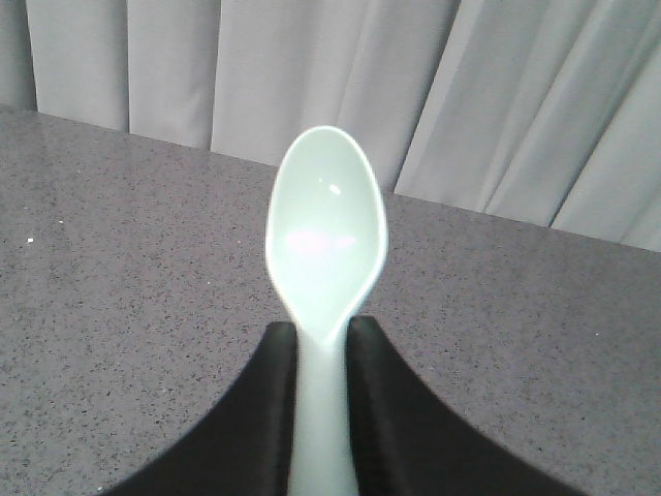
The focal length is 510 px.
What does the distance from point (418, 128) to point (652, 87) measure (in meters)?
0.27

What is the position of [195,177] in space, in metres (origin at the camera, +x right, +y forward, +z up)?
(-0.162, 0.674, 0.066)

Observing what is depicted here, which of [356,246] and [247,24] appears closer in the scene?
[356,246]

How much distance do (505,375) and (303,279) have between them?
0.41 m

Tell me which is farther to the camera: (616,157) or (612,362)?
(616,157)

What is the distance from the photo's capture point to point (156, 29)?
640 millimetres

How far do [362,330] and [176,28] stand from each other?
0.62 m

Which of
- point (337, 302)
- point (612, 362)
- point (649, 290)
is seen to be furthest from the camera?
point (649, 290)

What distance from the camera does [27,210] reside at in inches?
22.25

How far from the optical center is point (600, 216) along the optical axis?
0.71 metres

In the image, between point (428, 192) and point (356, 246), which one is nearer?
point (356, 246)

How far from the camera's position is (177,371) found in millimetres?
434

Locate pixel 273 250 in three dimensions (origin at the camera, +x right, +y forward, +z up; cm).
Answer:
(-1.4, 15.6, -0.7)

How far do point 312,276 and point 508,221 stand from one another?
24.93 inches

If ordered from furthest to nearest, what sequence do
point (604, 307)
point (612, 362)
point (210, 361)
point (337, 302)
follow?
point (604, 307)
point (612, 362)
point (210, 361)
point (337, 302)

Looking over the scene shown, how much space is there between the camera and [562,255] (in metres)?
0.68

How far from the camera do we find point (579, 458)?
436mm

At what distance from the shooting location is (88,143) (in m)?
0.69

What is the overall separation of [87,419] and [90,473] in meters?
0.04

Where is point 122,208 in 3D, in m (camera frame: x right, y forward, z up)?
(-0.229, 0.596, 0.022)

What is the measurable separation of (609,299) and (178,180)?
0.56 m

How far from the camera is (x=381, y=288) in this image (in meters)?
0.56

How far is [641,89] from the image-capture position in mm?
606
